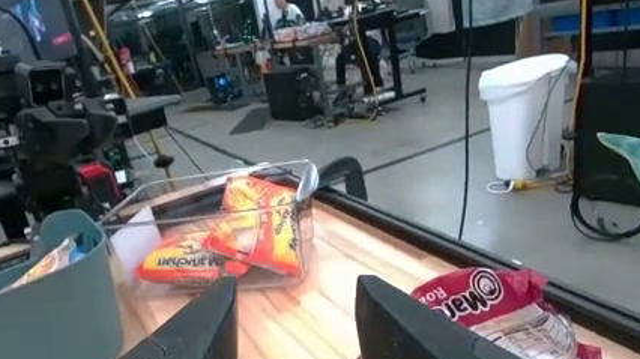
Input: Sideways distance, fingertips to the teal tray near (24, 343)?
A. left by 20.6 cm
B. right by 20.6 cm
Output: A.
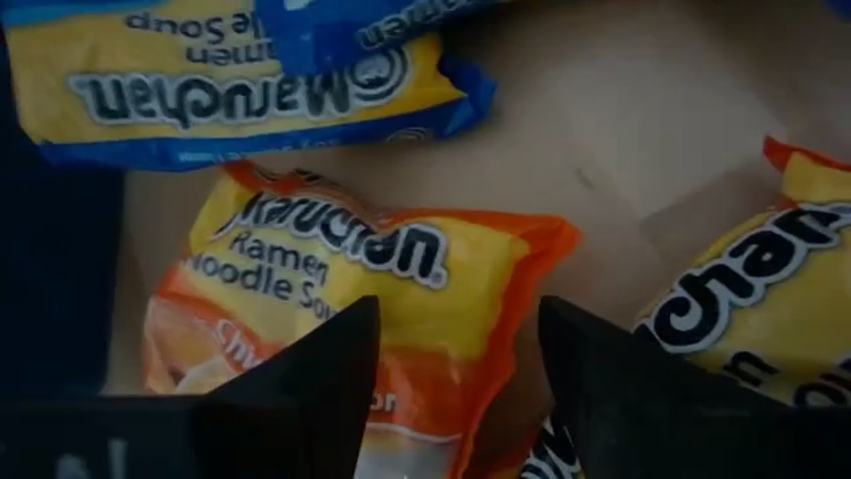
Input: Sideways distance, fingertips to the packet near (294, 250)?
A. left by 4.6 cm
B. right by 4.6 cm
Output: A.
